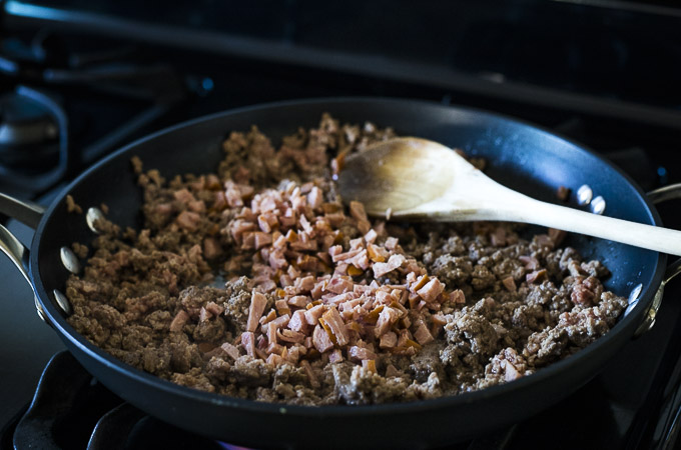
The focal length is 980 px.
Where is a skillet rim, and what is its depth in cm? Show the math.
Location: (339, 411)
Edges: (39, 291), (660, 276)
Size in the image = sqrt((660 - 39)^2 + (291 - 276)^2) = 621 px
Physical size: about 30.0 cm
Distance = focal length * physical size / size in the image = 980 * 30.0 / 621 = 47.3 cm
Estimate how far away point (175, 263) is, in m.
0.626
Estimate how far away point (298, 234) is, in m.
0.640
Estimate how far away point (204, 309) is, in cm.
58.4
